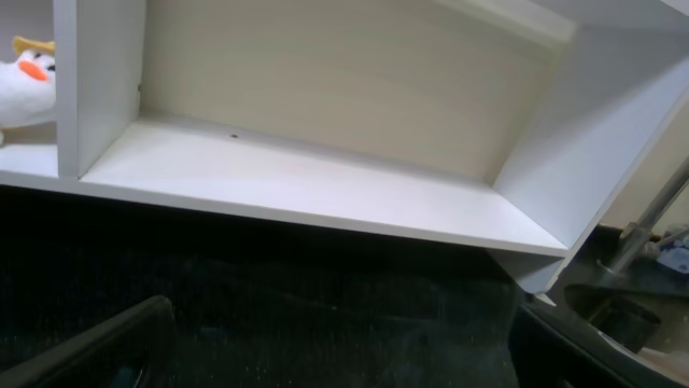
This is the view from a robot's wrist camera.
Q: Move the end effector until it points at the white plush — how far in each direction, sideways and vertical? No need to be exact.
A: 236 millimetres to the left, 19 millimetres up
Q: What's the remaining forward stroke to the white plush? No need to be exact.
A: Approximately 186 millimetres
